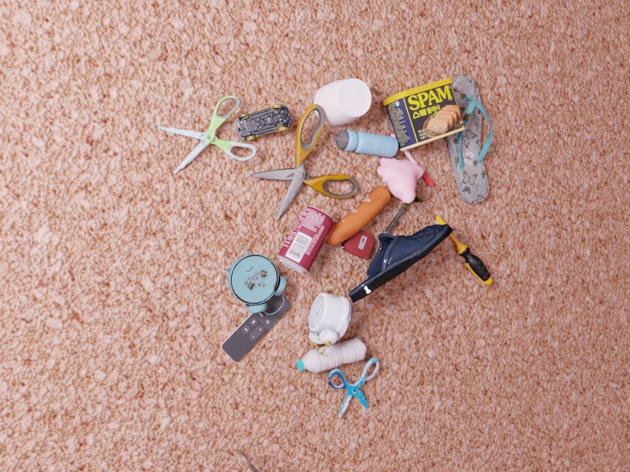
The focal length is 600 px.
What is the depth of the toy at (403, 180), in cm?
117.1
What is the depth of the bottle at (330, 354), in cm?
113.9
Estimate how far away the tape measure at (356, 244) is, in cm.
116.4
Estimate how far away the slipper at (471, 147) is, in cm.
124.0
